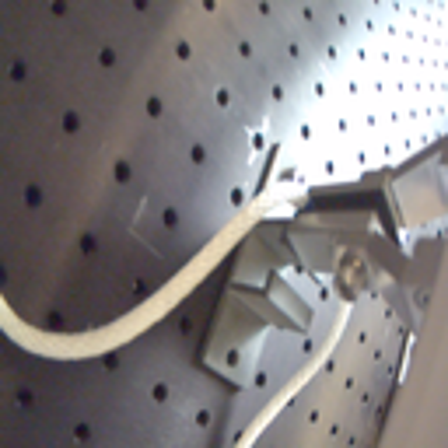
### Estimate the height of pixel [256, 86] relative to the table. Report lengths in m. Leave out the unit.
0.000

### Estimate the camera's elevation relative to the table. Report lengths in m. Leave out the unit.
0.133

